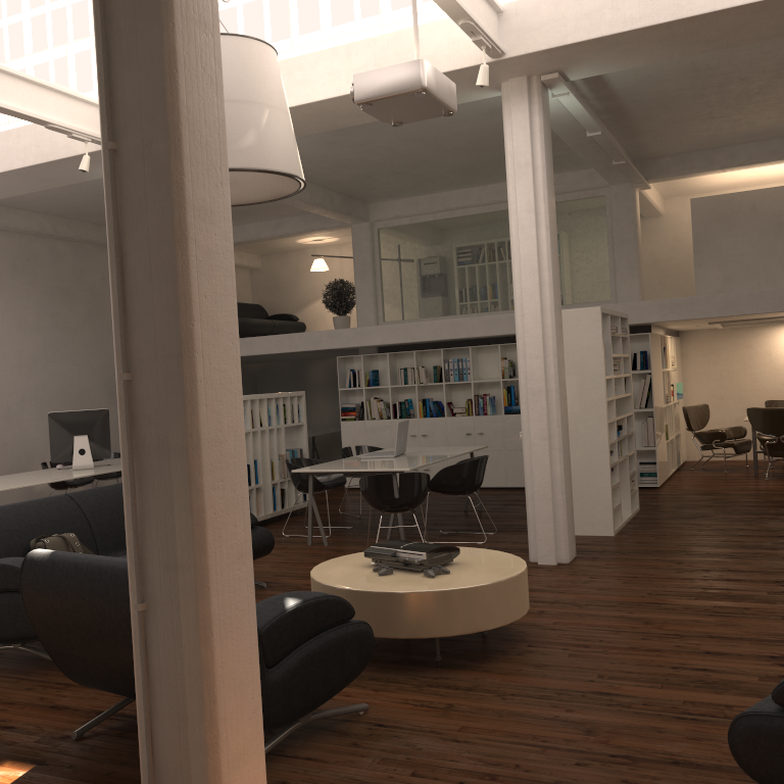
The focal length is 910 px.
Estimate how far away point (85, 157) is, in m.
10.410
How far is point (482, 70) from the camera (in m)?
8.214
